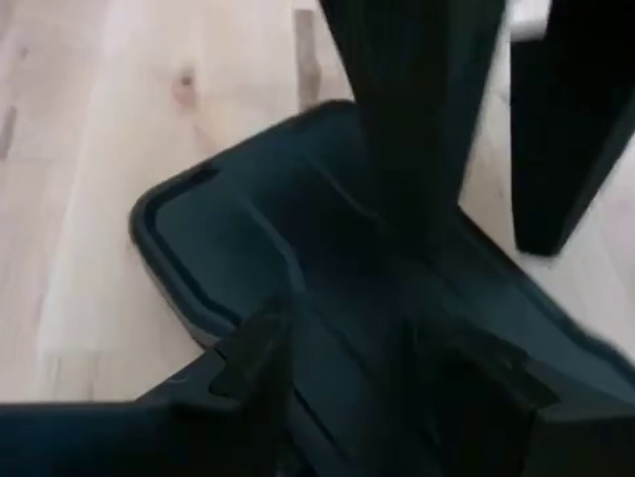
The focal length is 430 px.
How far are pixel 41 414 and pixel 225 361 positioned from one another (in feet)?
0.120

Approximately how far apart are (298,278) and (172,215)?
5.0cm

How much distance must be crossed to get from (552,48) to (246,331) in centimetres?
12.1

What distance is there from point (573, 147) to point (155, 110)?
159mm

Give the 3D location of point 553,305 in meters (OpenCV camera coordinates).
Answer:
(0.083, 0.023, 0.149)

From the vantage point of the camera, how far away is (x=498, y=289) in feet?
0.484

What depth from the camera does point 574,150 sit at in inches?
4.78

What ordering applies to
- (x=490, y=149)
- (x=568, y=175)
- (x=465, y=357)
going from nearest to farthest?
(x=465, y=357) → (x=568, y=175) → (x=490, y=149)

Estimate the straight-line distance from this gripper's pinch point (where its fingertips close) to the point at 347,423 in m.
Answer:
0.038

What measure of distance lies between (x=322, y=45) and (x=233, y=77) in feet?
0.163

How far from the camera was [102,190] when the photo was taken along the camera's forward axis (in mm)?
165

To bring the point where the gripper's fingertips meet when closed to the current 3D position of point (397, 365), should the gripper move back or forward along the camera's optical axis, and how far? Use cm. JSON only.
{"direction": "forward", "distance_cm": 2.4}

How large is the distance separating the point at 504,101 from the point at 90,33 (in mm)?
201

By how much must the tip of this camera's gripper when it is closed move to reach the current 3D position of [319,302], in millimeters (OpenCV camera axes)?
(-10, 2, 30)

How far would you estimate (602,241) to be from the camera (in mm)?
179

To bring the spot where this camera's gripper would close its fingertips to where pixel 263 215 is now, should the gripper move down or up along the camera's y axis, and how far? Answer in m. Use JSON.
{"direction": "up", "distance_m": 0.027}

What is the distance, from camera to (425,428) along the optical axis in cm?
12.5

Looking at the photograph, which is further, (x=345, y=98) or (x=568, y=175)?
(x=345, y=98)

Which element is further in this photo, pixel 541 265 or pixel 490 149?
pixel 490 149

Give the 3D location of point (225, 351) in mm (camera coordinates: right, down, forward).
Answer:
(-16, 19, 73)

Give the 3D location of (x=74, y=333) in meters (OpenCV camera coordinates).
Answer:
(-0.080, 0.031, 0.140)

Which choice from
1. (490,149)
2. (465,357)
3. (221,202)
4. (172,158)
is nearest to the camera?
(465,357)

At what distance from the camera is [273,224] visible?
0.495 feet

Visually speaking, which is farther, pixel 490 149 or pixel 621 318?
pixel 490 149

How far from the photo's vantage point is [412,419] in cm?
12.6

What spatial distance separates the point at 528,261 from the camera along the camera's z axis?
0.561 ft

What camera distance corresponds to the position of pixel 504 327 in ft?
0.465
